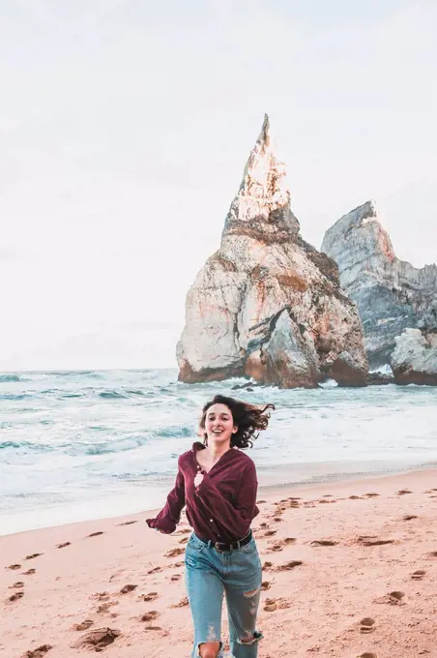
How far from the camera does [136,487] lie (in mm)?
9523

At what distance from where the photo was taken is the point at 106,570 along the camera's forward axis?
5.17 meters

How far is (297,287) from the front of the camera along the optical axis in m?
51.1

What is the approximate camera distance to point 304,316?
49.4 metres

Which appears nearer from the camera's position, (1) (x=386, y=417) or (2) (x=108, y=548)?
(2) (x=108, y=548)

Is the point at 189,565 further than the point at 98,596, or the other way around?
the point at 98,596

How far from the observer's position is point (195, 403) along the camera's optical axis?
26.9 metres

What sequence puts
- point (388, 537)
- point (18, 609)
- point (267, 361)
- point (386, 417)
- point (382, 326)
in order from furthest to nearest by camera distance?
point (382, 326) > point (267, 361) > point (386, 417) > point (388, 537) > point (18, 609)

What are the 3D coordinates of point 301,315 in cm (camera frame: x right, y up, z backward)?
(739, 117, -4938)

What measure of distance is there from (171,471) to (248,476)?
28.2ft

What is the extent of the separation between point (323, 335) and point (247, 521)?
48.7 meters

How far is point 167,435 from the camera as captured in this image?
52.4ft

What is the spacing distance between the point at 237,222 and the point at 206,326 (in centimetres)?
1129

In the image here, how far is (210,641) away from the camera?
2.39m

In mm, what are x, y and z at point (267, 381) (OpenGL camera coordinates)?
(4123, -4449, -46656)

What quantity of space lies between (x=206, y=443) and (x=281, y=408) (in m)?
22.7

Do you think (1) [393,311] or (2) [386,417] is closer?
(2) [386,417]

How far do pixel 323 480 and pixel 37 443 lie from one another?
27.6 ft

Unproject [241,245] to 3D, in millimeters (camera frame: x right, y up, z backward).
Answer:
(2226, 8192, -54125)

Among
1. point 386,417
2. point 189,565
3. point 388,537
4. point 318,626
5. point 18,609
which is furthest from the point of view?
point 386,417

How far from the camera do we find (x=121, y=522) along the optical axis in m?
6.98

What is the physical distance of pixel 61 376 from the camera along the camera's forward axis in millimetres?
67750

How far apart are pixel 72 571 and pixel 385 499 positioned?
4014mm
